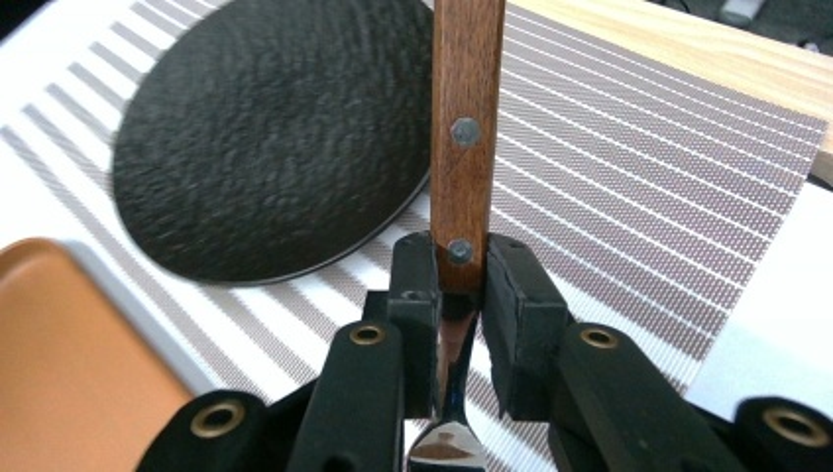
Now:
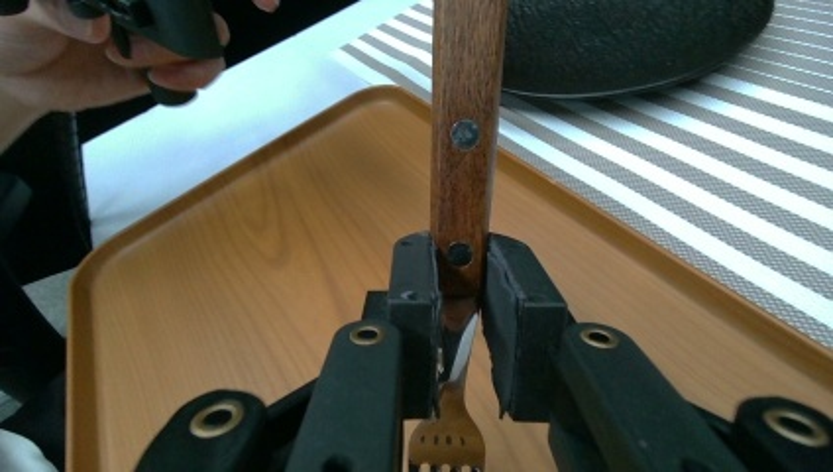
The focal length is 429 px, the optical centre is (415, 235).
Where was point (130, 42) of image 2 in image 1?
out of view
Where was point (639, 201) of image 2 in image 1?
hidden
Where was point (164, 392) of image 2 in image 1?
out of view
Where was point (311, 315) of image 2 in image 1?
out of view
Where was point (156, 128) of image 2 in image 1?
out of view
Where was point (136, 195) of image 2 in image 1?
out of view
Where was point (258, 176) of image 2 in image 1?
out of view
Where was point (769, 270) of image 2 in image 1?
out of view
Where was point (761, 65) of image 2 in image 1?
hidden
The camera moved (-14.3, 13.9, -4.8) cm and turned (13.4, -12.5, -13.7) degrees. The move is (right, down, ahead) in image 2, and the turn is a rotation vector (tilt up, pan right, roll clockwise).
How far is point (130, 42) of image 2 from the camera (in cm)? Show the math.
In image 1: out of view, so can't triangulate
Depth by eye ≈ 20.2 cm
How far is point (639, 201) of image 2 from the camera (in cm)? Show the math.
In image 1: hidden, so can't triangulate
Depth by eye ≈ 22.2 cm
